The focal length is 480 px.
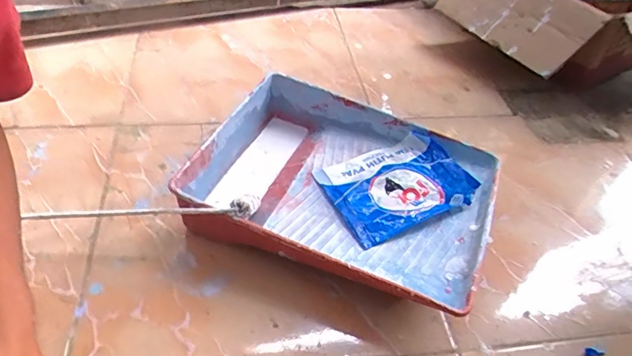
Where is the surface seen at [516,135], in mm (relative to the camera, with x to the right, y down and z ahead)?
(338, -72, 807)

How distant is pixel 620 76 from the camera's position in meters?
0.916

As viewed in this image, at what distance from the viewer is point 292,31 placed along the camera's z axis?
1003 millimetres

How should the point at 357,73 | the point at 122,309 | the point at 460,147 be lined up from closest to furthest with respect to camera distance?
the point at 122,309 < the point at 460,147 < the point at 357,73

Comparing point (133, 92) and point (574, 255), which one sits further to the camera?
point (133, 92)

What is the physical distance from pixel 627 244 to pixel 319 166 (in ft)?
1.406

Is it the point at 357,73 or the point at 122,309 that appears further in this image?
the point at 357,73

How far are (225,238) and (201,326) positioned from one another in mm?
105

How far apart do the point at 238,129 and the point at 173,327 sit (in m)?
0.292

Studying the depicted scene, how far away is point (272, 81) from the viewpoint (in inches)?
28.90

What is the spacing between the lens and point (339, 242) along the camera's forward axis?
1.926 feet

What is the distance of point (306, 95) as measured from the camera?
0.731 metres

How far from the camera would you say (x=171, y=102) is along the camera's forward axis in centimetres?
79.7

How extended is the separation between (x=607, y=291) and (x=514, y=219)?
0.452 feet

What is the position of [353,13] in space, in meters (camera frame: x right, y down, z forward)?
(0.085, -0.372, 1.083)

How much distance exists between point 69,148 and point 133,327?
321 mm

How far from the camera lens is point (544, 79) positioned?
860 millimetres

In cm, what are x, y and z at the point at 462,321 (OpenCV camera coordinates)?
(16.7, 16.3, 54.7)

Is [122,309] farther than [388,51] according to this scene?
No

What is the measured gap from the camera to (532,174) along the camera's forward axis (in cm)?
73.6

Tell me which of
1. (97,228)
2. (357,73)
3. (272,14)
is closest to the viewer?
(97,228)

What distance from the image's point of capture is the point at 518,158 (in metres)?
0.760
